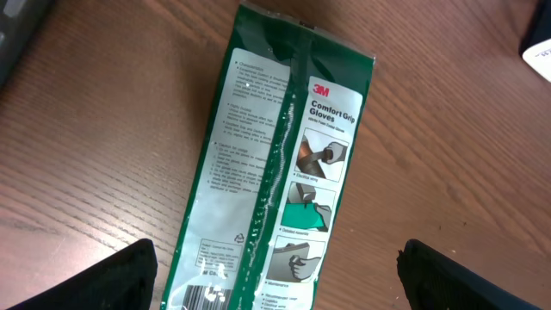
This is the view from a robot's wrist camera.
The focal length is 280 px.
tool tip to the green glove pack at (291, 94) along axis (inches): 6.6
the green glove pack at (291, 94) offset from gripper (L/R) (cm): right: 1.2
